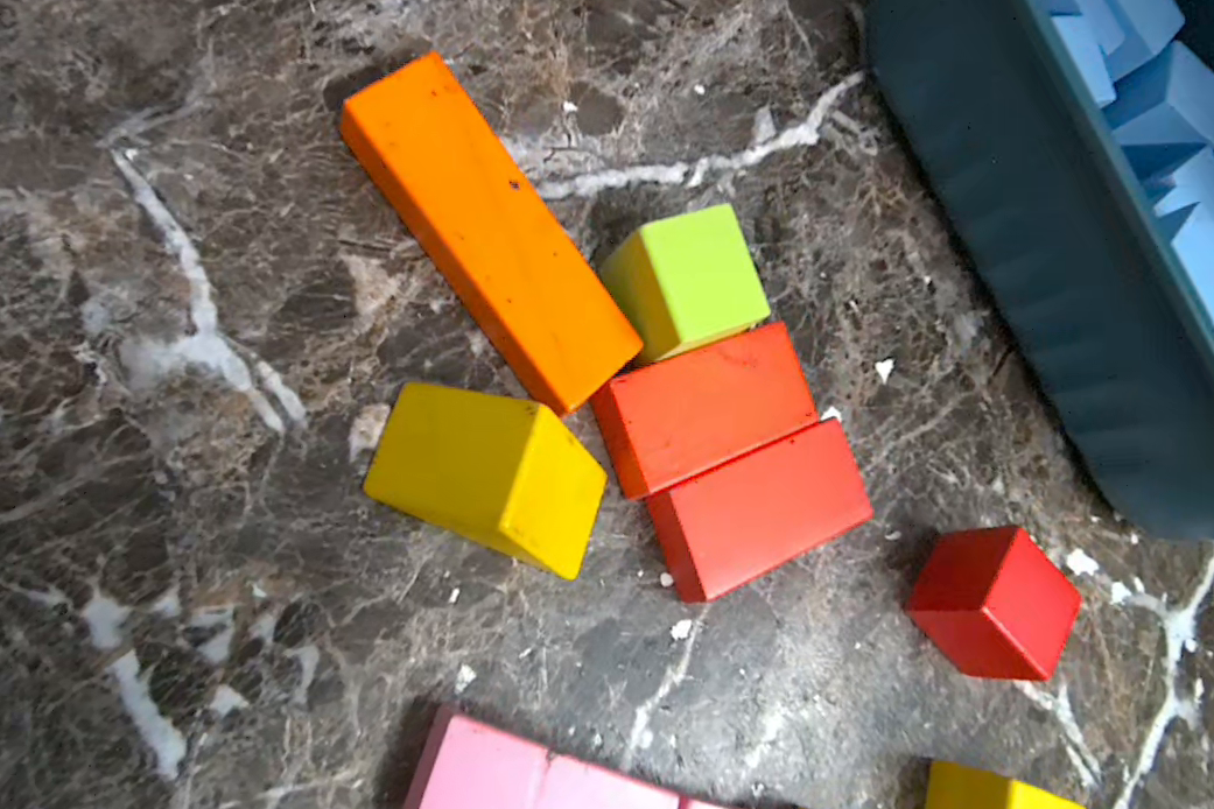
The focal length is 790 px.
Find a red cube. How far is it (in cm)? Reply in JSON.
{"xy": [995, 605], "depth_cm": 21.4}
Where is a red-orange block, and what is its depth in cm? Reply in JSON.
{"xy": [715, 401], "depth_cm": 20.9}
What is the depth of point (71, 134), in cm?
17.6
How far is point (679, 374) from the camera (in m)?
0.207
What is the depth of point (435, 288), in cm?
20.2
